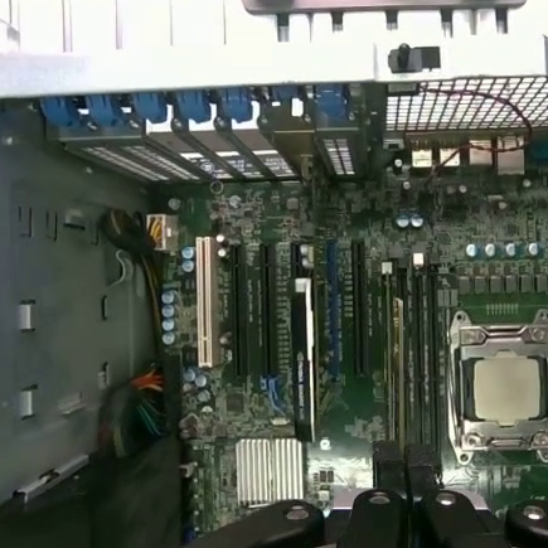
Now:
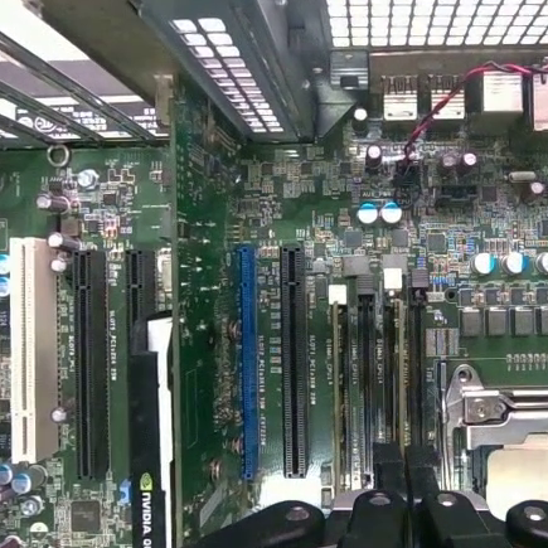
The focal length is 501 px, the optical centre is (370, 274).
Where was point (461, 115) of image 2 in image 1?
[458, 163]
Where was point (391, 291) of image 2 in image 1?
[417, 267]
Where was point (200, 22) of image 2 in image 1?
[337, 140]
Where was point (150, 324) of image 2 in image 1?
[296, 280]
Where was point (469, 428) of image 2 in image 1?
[463, 348]
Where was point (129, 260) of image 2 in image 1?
[262, 250]
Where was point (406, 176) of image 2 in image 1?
[425, 199]
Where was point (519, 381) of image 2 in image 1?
[493, 320]
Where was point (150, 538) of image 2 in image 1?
[302, 384]
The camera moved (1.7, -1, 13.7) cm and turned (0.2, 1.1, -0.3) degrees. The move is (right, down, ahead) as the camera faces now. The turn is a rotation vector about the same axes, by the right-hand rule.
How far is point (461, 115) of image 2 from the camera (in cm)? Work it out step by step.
Match in image 1: (458, 163)
Lens distortion: small
Corrected for the turn = (458, 163) rotated by (-0.2, -1.1, 0.3) degrees = (449, 166)
Shift in y = 166 − 115 = 51 px
Pixels from centre = 166 − 274 = -108 px
Depth = (focal length × move down − pixels from centre × move ahead) ÷ shift = (501 × (-1) − (-108) × 13.7) ÷ 51 = (-501 − (-1479.6)) ÷ 51 = 978.6 ÷ 51 = 19.2 cm
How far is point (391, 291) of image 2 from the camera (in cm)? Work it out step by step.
Match in image 1: (417, 267)
Lens distortion: small
Corrected for the turn = (417, 267) rotated by (-0.2, -1.1, 0.3) degrees = (407, 269)
Shift in y = 269 − 291 = -22 px
Pixels from centre = 269 − 274 = -5 px
Depth = (focal length × move down − pixels from centre × move ahead) ÷ shift = (501 × (-1) − (-5) × 13.7) ÷ (-22) = (-501 − (-68.5)) ÷ (-22) = -432.5 ÷ (-22) = 19.7 cm
